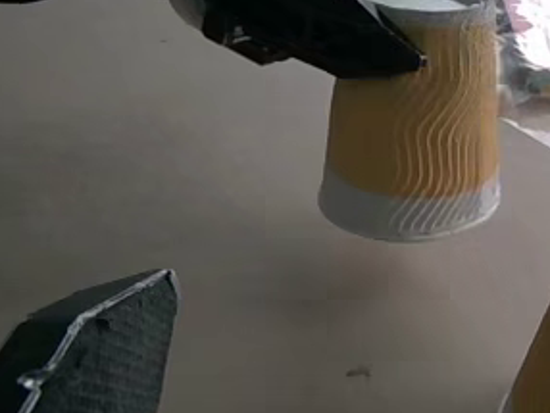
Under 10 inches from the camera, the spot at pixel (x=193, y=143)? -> No.
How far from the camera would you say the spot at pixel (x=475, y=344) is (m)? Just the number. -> 0.281
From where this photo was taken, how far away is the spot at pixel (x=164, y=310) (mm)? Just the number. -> 99
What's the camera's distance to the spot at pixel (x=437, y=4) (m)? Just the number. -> 0.269
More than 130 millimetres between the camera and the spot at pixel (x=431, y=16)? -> Yes.
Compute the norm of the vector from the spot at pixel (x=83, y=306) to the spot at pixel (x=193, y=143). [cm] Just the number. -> 30.0
